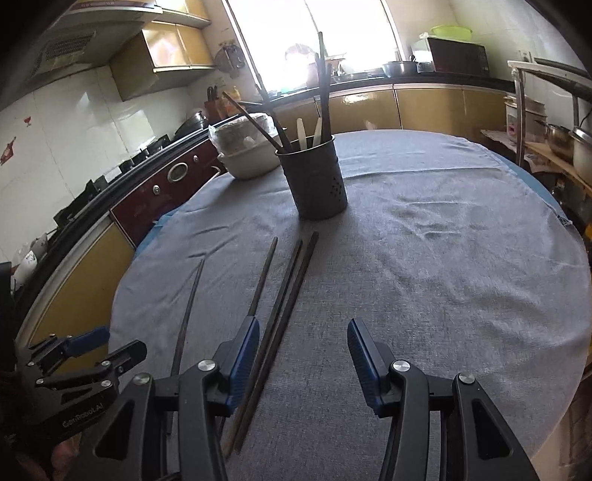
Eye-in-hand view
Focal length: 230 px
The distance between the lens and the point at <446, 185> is 30 centimeters.
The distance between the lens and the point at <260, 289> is 25 centimeters.
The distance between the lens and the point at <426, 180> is 32 centimeters.
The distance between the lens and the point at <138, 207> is 52 centimeters.
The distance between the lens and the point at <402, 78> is 88 centimeters.
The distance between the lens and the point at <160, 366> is 19 centimeters.
